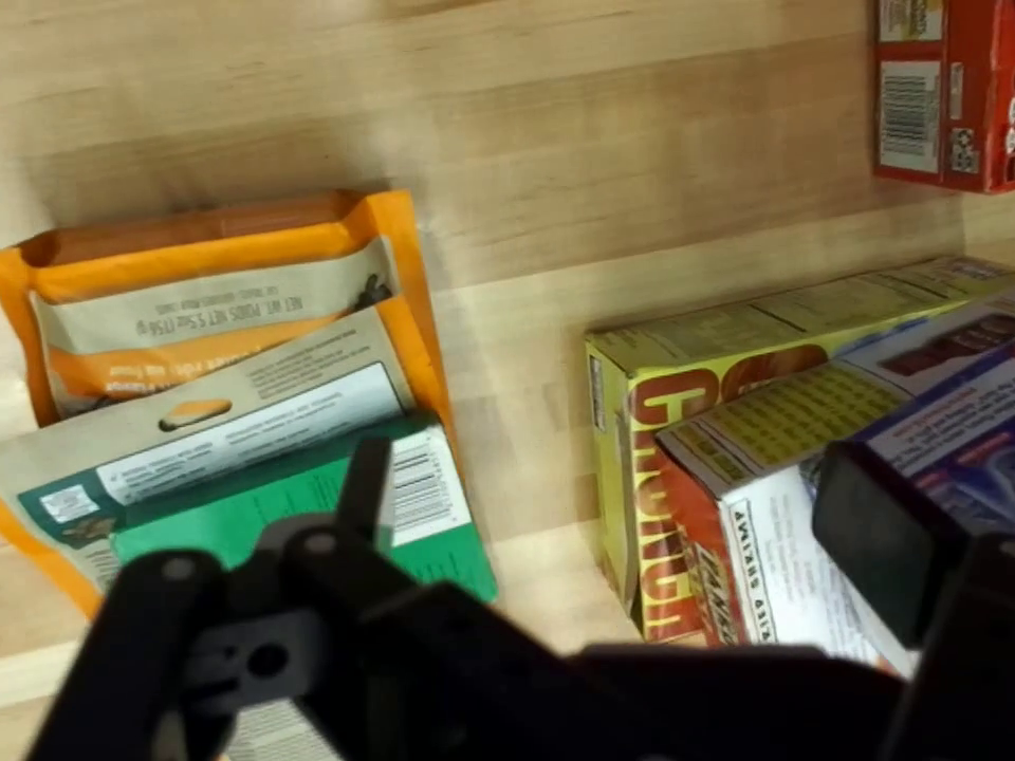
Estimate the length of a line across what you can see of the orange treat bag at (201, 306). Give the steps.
Actual span ≈ 14.9 cm
Edges: (16, 333), (423, 274)
Span in pixels = √((423 − 16)² + (333 − 274)²) = 411 px
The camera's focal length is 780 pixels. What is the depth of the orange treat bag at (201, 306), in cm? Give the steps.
Depth = focal length × actual span ÷ span in pixels = 780 × 14.9 ÷ 411 = 28.3 cm
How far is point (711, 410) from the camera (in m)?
0.321
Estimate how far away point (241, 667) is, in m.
0.110
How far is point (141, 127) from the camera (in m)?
0.293
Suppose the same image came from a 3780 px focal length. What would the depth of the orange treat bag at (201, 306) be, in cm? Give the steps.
Depth = focal length × actual span ÷ span in pixels = 3780 × 14.9 ÷ 411 = 137.0 cm
